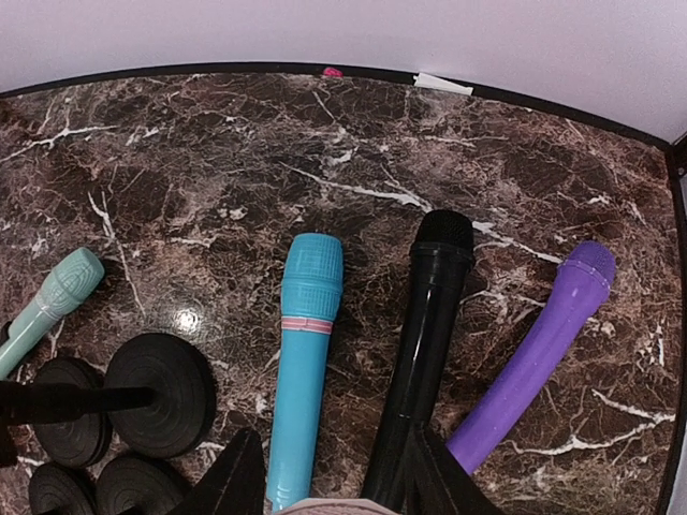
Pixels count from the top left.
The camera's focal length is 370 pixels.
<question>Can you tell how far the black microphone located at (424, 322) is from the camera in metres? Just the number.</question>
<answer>0.239</answer>
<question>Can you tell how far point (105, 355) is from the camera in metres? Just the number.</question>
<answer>0.292</answer>
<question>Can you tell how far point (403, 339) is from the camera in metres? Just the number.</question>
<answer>0.245</answer>
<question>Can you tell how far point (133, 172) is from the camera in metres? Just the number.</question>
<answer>0.345</answer>
